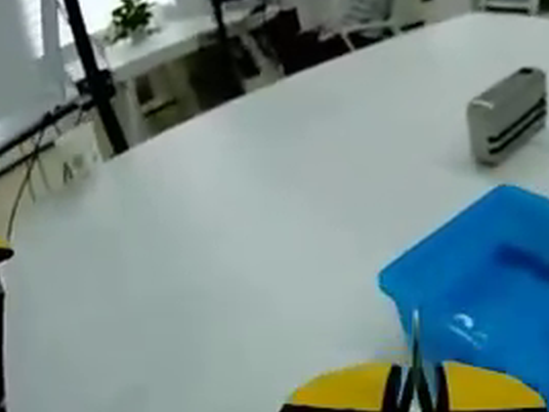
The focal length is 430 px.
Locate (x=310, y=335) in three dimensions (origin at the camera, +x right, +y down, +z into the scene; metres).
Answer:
(0.020, 0.086, 0.283)

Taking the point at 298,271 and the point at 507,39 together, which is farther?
the point at 507,39

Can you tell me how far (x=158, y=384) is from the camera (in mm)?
285

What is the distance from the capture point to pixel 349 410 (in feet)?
0.261

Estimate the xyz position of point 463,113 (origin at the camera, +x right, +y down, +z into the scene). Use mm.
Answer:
(230, -113, 485)

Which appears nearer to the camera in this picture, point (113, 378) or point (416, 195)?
point (113, 378)

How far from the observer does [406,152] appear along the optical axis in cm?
44.6

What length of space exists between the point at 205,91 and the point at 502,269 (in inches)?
99.91

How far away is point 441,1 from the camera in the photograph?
296.5 cm

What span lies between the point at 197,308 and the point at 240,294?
3.8 centimetres

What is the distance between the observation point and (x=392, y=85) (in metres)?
0.638

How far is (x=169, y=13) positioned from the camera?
4232 millimetres

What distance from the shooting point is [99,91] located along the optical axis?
837 millimetres

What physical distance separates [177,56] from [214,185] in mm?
1729

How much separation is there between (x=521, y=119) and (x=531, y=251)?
0.577 ft

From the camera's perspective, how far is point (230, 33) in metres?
2.081

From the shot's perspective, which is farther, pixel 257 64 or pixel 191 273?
pixel 257 64
